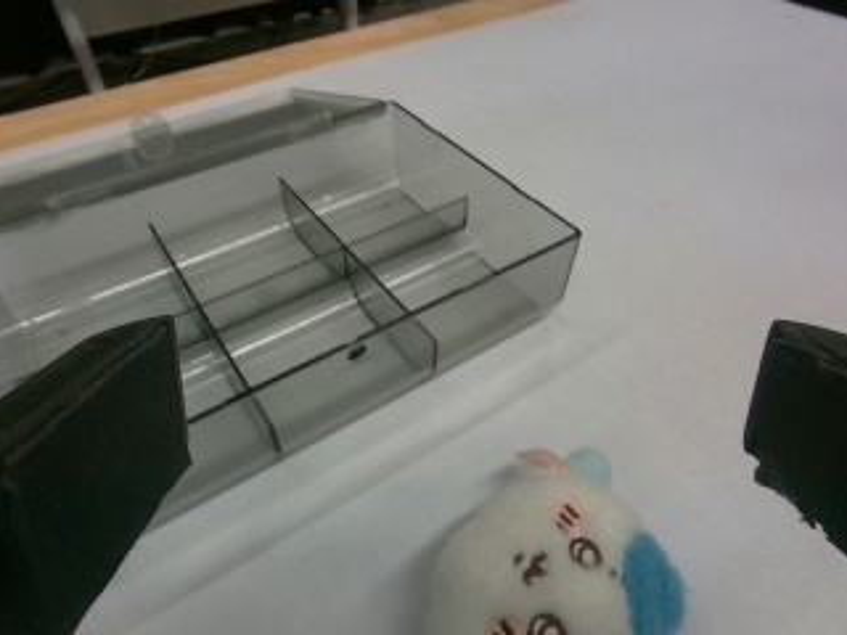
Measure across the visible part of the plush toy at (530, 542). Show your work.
Real span ≈ 5.1 cm
Edges: (448, 542), (655, 542)
Apparent span = 655 - 448 = 207 px
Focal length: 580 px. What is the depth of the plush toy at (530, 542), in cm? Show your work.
Distance from the camera = focal length × real span / apparent span = 580 × 5.1 / 207 = 14.3 cm
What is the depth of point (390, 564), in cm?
16.4
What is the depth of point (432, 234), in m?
0.245
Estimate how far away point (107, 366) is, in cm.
6.9
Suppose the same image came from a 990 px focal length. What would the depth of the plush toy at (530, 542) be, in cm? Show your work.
Distance from the camera = focal length × real span / apparent span = 990 × 5.1 / 207 = 24.4 cm
